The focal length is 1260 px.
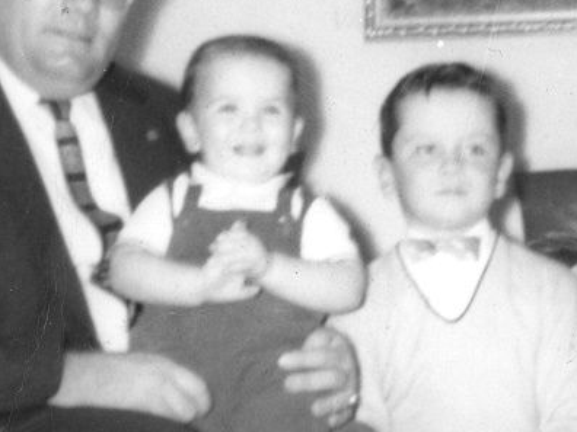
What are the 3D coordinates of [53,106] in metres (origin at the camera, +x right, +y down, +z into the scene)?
(-0.37, -0.17, 2.07)

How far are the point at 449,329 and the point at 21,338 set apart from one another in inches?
24.9

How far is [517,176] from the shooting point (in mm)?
2476

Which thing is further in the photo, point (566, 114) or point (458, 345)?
point (566, 114)

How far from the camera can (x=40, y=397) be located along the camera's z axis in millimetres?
1782

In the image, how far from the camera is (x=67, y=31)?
206 centimetres

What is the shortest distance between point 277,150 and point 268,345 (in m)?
0.30

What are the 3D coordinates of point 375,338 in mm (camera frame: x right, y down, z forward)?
(136, 192, 1975)

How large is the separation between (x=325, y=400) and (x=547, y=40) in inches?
47.3

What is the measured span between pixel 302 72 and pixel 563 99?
572 mm

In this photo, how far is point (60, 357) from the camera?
180cm

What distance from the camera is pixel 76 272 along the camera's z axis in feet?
6.48

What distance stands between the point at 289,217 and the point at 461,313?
30cm

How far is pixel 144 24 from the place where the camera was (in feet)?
9.51

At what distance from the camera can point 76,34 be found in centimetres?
206

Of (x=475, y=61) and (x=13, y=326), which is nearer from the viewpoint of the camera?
(x=13, y=326)

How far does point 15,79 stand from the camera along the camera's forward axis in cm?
209

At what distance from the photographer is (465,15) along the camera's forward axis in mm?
2698

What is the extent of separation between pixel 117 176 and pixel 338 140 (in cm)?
80

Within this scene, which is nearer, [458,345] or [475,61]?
[458,345]

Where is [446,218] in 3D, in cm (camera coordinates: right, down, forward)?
(25, 0, 197)
